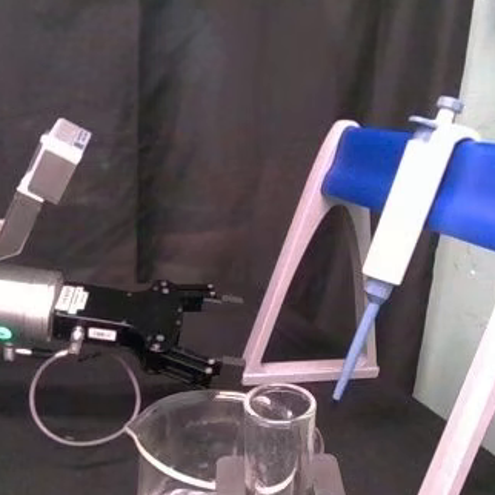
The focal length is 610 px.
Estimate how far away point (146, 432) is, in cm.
30.7
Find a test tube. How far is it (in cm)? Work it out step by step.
Position in the image: (271, 486)
Opposite edges: (246, 491), (312, 491)
Apparent span = 312 - 246 = 66 px
Real span ≈ 1.5 cm
Distance = focal length * real span / apparent span = 610 * 1.5 / 66 = 13.9 cm
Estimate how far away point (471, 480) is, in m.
0.51
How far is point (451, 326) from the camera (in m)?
0.99
